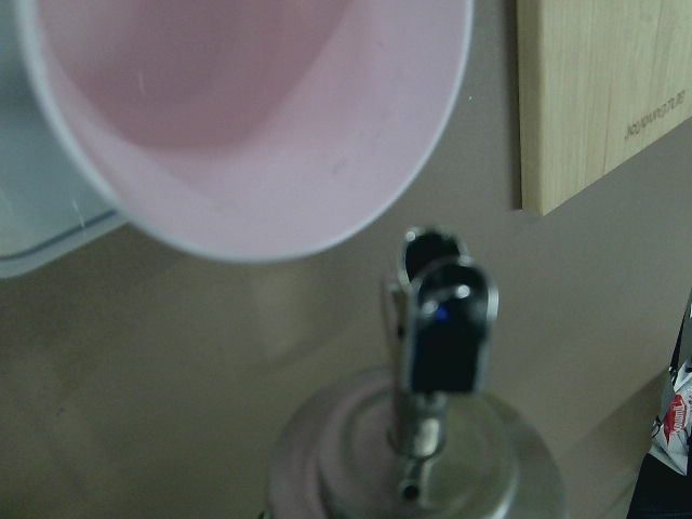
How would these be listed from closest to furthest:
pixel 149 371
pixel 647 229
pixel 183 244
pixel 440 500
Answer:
pixel 183 244 → pixel 440 500 → pixel 149 371 → pixel 647 229

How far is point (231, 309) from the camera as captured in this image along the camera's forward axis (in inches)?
9.62

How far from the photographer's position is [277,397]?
28.7 centimetres

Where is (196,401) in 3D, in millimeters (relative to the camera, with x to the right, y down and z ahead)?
(-77, 74, 256)

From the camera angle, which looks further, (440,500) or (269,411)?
(269,411)

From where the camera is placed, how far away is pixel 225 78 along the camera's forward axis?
0.149 m

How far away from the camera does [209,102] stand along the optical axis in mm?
148

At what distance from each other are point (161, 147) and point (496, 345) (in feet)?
1.106

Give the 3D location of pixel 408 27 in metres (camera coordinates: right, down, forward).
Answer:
(0.013, -0.049, 0.106)

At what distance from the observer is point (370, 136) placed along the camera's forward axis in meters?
0.114

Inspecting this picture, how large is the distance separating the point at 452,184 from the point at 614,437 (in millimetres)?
570

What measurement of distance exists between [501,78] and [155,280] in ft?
0.693

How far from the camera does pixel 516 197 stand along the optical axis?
332 millimetres

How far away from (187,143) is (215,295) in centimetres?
11.6

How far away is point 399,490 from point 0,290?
0.540 feet

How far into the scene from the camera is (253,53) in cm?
14.6

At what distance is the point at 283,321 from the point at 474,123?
0.502 ft

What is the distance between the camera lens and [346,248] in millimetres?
269

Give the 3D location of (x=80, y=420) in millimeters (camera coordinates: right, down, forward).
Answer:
(-119, 73, 224)

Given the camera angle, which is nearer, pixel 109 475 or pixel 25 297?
pixel 25 297

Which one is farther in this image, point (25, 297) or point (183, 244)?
point (25, 297)

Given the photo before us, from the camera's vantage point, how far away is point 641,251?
47.7 centimetres

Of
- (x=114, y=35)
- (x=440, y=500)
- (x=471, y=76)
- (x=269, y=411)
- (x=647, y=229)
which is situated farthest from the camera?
(x=647, y=229)
